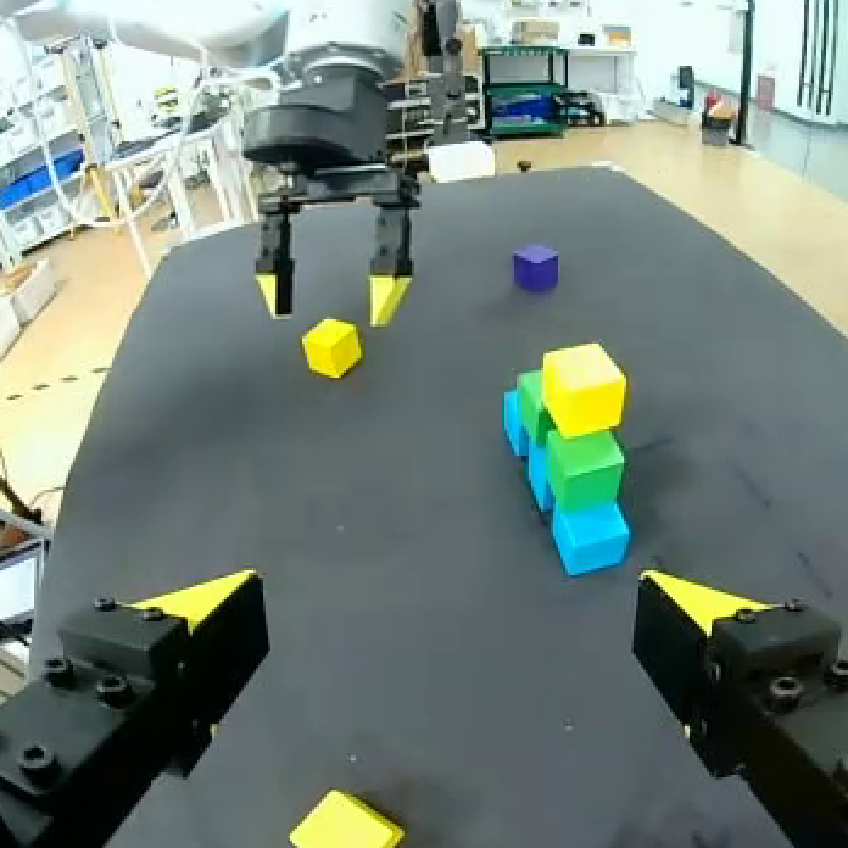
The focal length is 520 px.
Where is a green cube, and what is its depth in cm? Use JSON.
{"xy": [586, 466], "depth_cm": 22.9}
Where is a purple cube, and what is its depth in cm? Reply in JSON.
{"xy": [537, 264], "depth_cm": 43.8}
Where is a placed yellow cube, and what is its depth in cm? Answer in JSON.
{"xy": [332, 344], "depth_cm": 36.6}
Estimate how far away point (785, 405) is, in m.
0.329
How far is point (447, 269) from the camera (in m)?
0.494
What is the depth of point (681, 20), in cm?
365.2
